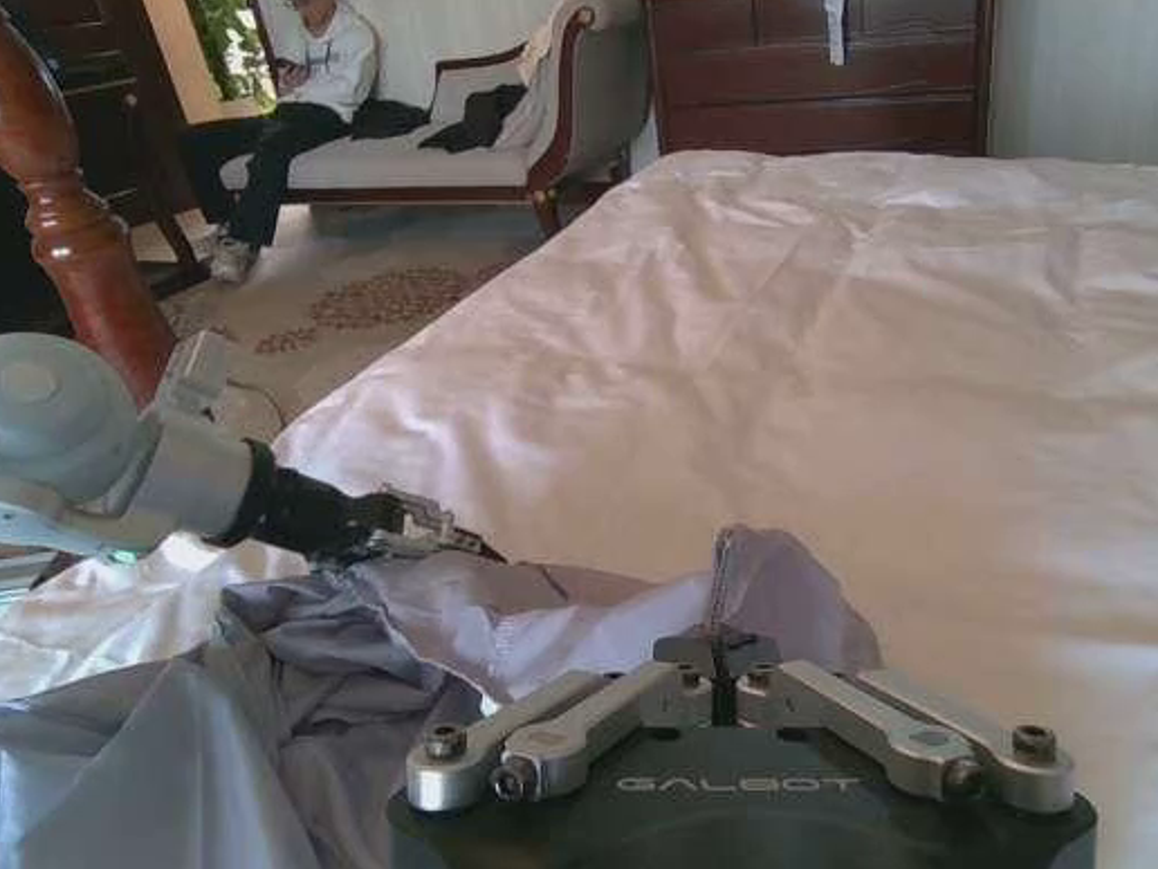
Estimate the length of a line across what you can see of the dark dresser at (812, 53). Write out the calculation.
True span ≈ 114.6 cm
Edges: (651, 53), (990, 53)
Span in the image = 990 - 651 = 339 px
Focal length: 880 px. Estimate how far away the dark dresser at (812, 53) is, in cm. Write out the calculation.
Distance = focal length * true span / span in the image = 880 * 114.6 / 339 = 297.5 cm
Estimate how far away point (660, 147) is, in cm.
328.8
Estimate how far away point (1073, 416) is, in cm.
76.9
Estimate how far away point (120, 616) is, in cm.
67.2
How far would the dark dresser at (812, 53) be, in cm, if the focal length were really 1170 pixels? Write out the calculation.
Distance = focal length * true span / span in the image = 1170 * 114.6 / 339 = 395.5 cm
